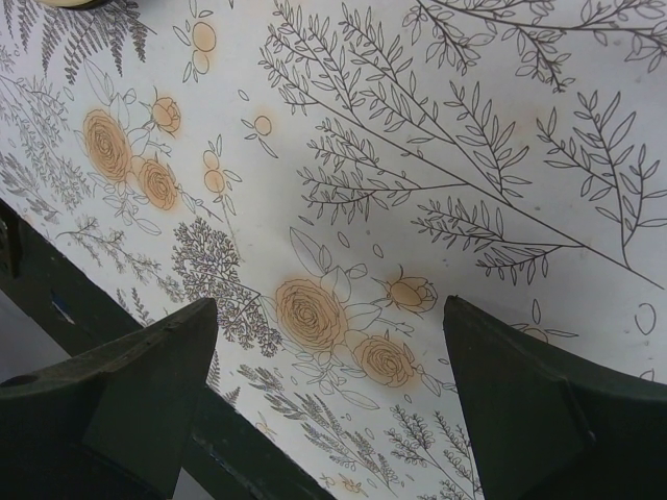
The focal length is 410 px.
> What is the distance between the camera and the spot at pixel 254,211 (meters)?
0.188 m.
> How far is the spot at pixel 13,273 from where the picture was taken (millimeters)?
356 mm.
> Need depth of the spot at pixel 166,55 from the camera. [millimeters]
179 mm.
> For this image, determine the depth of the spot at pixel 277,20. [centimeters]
14.7 cm.
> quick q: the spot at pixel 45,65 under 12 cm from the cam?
No.
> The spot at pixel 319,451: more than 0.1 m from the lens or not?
Yes.
